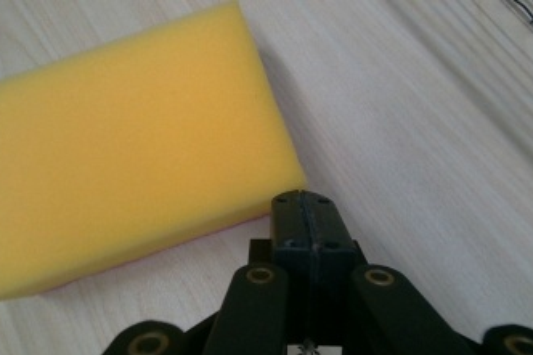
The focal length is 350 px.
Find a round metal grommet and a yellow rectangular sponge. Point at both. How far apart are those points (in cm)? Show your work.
Round metal grommet: at (148, 346), depth: about 5.7 cm
Yellow rectangular sponge: at (119, 151), depth: about 10.9 cm
Difference across the image: about 4.6 cm
Depth difference = 10.9 - 5.7 = 5.2 cm
Straight-line distance = sqrt(difference across the image^2 + depth difference^2) = sqrt(4.6^2 + 5.2^2) = 6.9 cm
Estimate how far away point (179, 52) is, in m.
0.11
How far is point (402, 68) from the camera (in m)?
0.14
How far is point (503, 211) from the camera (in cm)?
12.4
